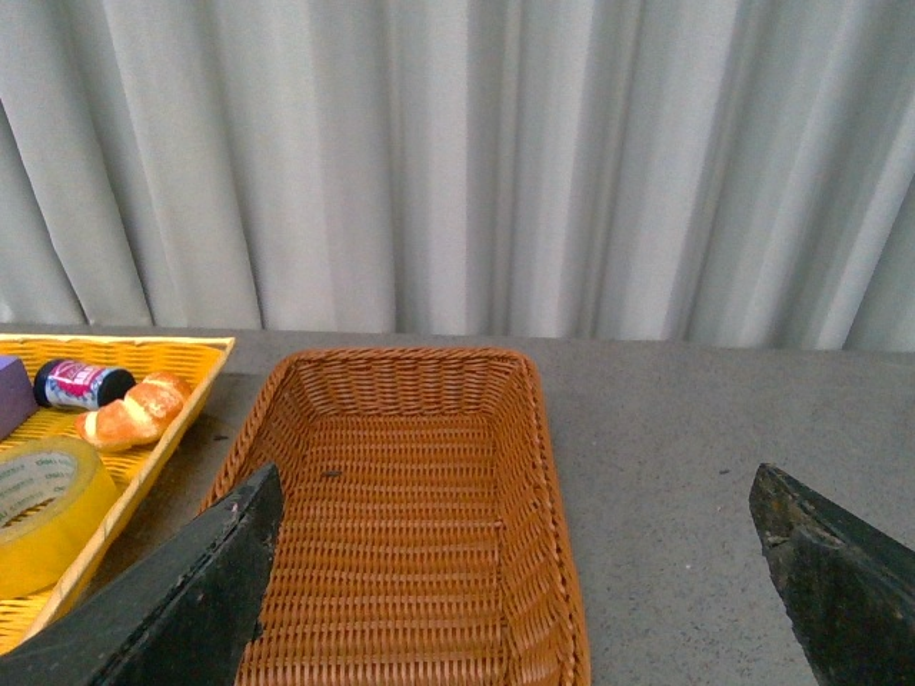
the brown basket at pixel <423, 570> offset from gripper (L/R):
3.3 centimetres to the left
vertical error from the tool axis to the brown basket at pixel <423, 570>, wrist view:
26.4 centimetres down
